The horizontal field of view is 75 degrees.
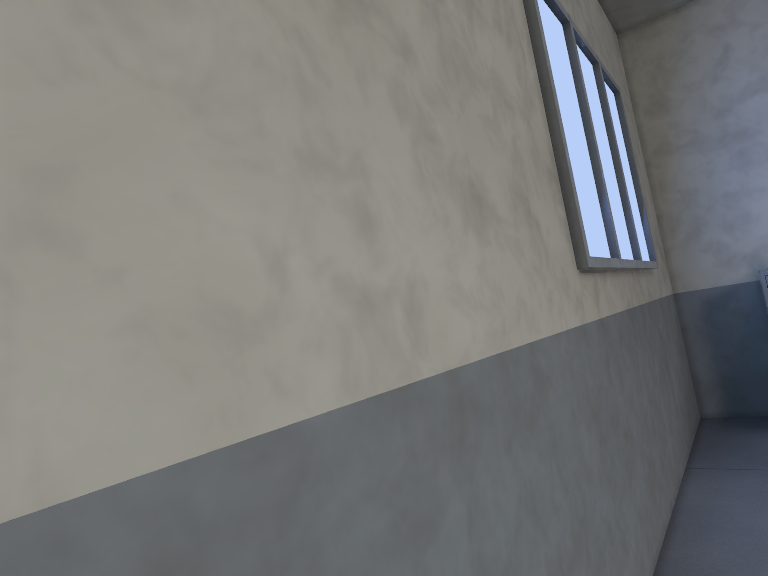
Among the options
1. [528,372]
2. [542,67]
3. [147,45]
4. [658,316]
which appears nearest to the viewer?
[147,45]

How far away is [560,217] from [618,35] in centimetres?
298.0

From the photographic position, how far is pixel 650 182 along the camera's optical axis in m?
3.682

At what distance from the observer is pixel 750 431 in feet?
10.066

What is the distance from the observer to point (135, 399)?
1.446ft

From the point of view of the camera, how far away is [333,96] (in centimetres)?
75.9

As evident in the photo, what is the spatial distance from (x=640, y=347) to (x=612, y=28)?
262.2 centimetres

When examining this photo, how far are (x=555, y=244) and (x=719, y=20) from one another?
3.084 metres

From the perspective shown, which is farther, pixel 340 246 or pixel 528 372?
pixel 528 372

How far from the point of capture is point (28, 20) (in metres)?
0.428

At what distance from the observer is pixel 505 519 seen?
37.25 inches

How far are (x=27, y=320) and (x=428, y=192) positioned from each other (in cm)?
69.5

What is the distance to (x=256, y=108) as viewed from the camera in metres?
0.625

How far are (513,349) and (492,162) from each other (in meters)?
0.465

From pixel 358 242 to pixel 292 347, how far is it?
212 mm

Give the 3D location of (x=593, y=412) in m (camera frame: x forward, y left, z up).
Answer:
(1.523, -0.641, -0.381)

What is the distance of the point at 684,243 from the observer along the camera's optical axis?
11.703 ft

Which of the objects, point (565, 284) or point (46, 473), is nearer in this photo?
point (46, 473)

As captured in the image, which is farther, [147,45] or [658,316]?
[658,316]

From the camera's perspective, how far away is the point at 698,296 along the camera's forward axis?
3527 mm

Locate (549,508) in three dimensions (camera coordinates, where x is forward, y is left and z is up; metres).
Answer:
(1.121, -0.373, -0.496)

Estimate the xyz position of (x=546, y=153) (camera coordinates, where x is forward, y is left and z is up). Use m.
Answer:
(1.640, -0.535, 0.443)

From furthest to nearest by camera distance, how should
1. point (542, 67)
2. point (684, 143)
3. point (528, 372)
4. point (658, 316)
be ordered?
point (684, 143) → point (658, 316) → point (542, 67) → point (528, 372)
